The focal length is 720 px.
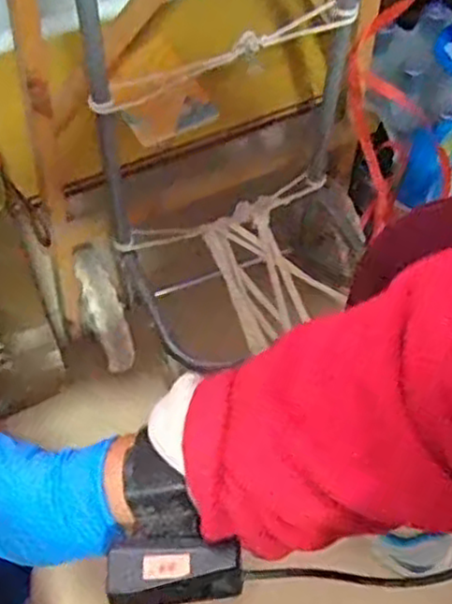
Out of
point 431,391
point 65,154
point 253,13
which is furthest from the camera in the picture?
point 253,13

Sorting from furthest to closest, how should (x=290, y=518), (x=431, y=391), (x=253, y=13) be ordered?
(x=253, y=13)
(x=290, y=518)
(x=431, y=391)

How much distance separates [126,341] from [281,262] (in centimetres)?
19.5

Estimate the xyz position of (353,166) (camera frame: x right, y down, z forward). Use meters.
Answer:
(0.146, -0.151, 0.868)

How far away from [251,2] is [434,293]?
67.7 cm

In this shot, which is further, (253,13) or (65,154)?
(253,13)

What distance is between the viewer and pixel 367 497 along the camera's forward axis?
33.2 centimetres

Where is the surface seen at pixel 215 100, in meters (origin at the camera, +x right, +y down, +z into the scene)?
(-0.012, -0.212, 0.825)

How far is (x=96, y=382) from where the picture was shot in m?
0.873

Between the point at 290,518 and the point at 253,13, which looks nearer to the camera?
the point at 290,518

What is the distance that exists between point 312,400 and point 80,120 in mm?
469

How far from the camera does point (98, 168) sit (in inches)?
28.89

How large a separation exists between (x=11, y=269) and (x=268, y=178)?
30.7 cm

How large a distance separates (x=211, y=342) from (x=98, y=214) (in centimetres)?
35.8

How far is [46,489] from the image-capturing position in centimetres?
39.7

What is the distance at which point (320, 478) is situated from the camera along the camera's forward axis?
0.334 meters

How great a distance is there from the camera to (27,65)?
0.613 meters

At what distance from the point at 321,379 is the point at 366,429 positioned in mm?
31

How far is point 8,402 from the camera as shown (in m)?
0.842

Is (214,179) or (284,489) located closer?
(284,489)

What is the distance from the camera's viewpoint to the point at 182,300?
1054 millimetres

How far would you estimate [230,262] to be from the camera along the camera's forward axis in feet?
2.522

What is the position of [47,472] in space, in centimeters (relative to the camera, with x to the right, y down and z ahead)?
(-10.3, 9.7, 39.9)
